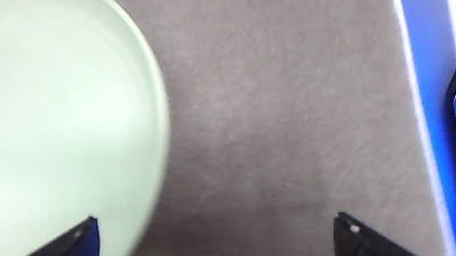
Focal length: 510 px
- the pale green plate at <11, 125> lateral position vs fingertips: left: 0.113 metres
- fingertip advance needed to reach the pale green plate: 0.147 metres
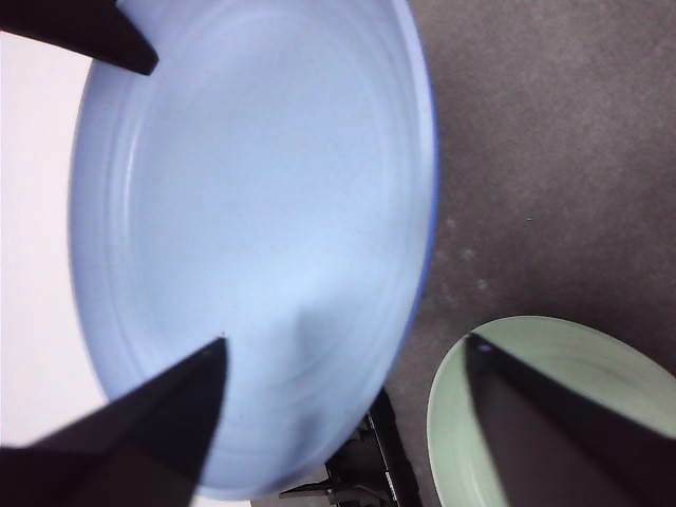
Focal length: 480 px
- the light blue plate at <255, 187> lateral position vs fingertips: left: 0.033 metres
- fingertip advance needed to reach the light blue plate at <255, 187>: 0.056 metres
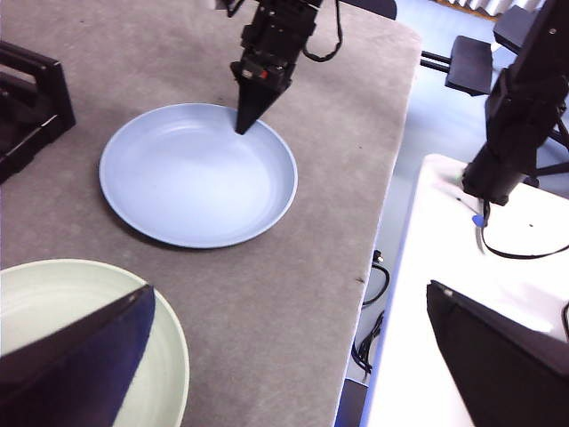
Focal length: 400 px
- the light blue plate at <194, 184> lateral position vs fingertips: left: 0.105 metres
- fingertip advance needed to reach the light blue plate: 0.307 metres
